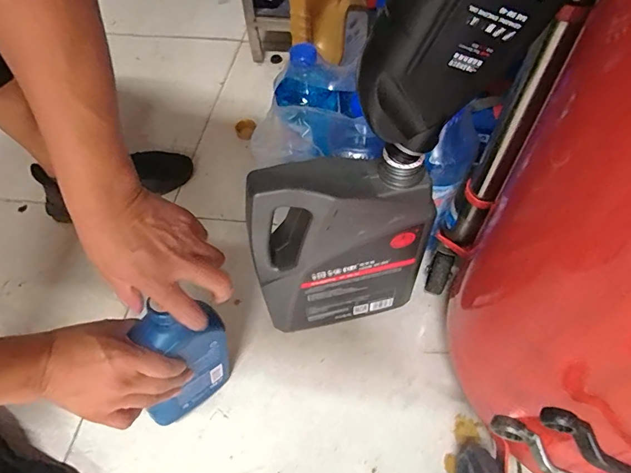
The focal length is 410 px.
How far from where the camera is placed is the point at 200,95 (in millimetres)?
1015

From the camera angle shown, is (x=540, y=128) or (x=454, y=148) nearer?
(x=540, y=128)

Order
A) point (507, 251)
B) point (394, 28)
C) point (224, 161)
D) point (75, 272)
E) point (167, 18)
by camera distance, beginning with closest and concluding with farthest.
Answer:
point (394, 28)
point (507, 251)
point (75, 272)
point (224, 161)
point (167, 18)

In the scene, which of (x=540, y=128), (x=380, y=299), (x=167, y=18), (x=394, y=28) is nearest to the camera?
(x=394, y=28)

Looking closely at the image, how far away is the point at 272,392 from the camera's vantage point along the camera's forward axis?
1.959 ft

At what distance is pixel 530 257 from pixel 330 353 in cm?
30.9

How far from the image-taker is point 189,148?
898 millimetres

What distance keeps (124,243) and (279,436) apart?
363mm

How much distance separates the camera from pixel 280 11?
1012mm

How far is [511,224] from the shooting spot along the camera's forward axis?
511mm

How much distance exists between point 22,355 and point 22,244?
530mm

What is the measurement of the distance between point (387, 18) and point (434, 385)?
0.499 m

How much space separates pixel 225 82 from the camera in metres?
1.039

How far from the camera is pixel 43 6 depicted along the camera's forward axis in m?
0.260

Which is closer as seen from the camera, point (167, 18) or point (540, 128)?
point (540, 128)

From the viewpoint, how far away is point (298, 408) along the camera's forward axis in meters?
0.584

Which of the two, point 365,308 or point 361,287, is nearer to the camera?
point 361,287

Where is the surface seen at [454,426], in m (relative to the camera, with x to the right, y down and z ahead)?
(0.194, 0.264, 0.568)

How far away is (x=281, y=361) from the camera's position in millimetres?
617

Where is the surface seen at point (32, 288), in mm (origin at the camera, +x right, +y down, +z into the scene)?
(-496, 91, 717)

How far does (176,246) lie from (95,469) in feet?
1.282

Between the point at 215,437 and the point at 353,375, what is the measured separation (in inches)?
8.32

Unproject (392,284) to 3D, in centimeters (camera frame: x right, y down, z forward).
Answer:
(10.7, 6.6, 57.1)
